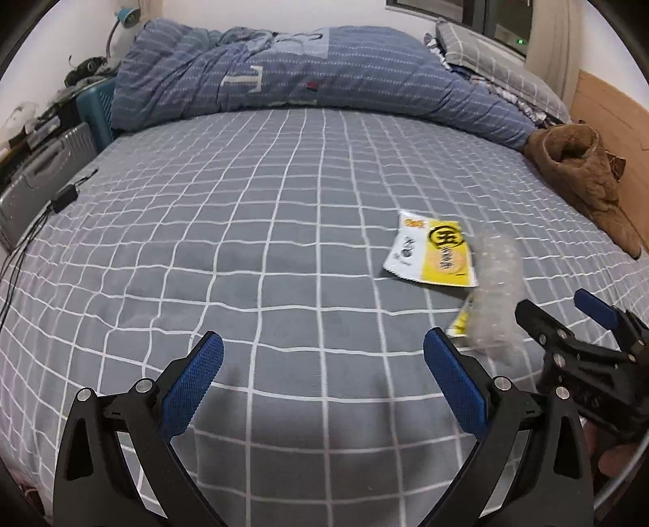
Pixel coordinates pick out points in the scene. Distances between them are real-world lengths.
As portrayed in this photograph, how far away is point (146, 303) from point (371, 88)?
707mm

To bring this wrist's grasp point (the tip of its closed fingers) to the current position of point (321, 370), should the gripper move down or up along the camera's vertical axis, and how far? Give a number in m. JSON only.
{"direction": "down", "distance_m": 0.037}

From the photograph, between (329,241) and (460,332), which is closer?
(460,332)

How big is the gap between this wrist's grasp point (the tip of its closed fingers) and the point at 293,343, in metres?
0.05

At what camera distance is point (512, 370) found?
15.8cm

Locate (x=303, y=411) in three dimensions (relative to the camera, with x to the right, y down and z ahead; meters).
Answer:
(-0.012, 0.094, 0.142)

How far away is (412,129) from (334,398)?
66.2cm

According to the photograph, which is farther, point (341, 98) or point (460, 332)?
point (341, 98)

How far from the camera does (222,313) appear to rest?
7.39 inches

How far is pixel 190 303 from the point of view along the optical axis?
19.1cm

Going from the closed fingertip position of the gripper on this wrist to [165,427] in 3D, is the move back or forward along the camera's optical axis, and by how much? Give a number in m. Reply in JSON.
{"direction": "back", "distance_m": 0.076}

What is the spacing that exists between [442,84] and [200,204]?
0.72 metres

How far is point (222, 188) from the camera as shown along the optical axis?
316mm

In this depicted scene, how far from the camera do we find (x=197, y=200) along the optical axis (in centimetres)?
29.4

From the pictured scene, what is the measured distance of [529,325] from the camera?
0.11 metres

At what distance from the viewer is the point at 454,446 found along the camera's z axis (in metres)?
0.12

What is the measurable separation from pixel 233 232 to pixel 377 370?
7.56 inches

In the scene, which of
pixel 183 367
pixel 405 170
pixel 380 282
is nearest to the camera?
pixel 183 367

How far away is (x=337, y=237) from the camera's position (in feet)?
0.83

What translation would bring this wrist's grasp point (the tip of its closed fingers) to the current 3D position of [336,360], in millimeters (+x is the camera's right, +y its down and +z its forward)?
(11, 32, 38)

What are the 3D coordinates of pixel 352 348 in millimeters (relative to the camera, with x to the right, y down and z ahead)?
(22, 60, 175)

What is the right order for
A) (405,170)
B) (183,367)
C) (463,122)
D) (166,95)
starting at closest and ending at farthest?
(183,367) < (405,170) < (166,95) < (463,122)

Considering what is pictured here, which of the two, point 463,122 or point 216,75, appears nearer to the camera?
point 216,75

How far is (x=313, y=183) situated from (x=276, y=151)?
138mm

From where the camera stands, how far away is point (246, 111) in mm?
614

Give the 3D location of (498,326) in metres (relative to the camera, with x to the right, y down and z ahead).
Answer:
(0.140, 0.048, 0.159)

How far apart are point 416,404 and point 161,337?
0.663ft
